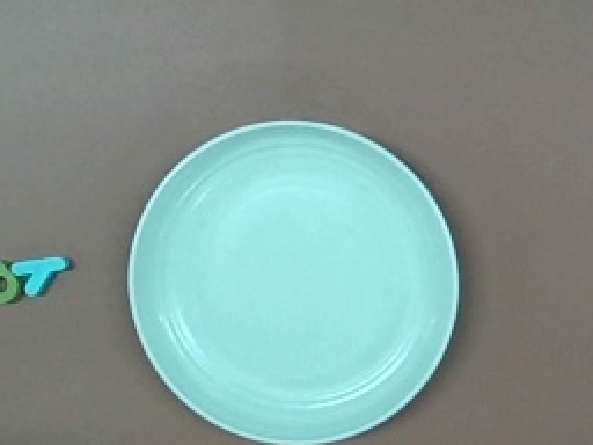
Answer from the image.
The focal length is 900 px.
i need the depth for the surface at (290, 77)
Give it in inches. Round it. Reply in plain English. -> The surface at (290, 77) lies at roughly 22 in from the camera.
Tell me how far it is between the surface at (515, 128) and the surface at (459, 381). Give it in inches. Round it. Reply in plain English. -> The Euclidean distance from the surface at (515, 128) to the surface at (459, 381) measures 6 in.
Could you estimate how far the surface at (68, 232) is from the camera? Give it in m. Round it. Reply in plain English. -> The estimated depth of the surface at (68, 232) from the camera is 0.59 m.
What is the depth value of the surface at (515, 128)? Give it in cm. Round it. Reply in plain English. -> Along the camera's viewing axis, the surface at (515, 128) is 54 cm out.
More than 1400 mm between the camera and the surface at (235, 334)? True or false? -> False.
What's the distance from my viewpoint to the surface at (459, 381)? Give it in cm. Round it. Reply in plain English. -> The surface at (459, 381) sits 56 cm from the camera.
